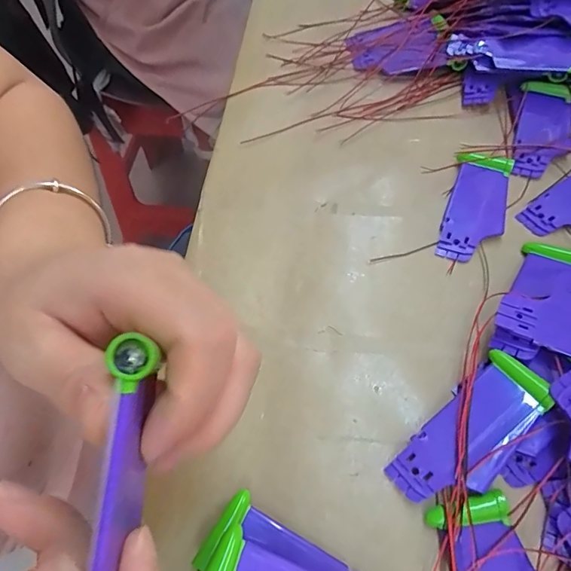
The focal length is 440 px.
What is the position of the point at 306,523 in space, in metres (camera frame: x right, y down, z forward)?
(0.011, 0.117, 0.218)

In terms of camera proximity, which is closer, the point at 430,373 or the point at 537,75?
the point at 430,373

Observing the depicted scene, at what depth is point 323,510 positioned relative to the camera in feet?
0.727

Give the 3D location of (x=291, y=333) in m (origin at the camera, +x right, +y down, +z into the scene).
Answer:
(0.004, 0.029, 0.267)

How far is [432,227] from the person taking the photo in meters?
0.301

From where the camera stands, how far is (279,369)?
253 mm

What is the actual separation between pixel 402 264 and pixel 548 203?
0.362 ft

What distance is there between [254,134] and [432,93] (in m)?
0.150

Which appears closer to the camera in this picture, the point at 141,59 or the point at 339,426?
the point at 339,426

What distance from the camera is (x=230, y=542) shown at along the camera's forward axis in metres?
0.187

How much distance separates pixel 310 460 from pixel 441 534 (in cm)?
7.1

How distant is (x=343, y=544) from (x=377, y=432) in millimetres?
56

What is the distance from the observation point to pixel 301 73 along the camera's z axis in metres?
0.389

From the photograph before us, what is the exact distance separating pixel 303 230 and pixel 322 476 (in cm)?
15.7

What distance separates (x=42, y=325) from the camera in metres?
0.145

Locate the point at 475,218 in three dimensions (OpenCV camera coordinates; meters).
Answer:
(0.126, -0.044, 0.295)

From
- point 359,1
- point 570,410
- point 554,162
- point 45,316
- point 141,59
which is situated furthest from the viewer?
point 141,59

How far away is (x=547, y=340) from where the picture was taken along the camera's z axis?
232 mm

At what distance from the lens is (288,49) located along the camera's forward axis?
0.402 m

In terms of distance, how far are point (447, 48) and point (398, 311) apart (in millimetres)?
238

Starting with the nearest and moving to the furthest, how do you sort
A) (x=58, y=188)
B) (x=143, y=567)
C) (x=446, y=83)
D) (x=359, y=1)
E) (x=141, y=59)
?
(x=143, y=567), (x=58, y=188), (x=446, y=83), (x=359, y=1), (x=141, y=59)

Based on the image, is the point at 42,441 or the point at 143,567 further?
the point at 42,441

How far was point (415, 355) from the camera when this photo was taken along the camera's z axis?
25.8 centimetres
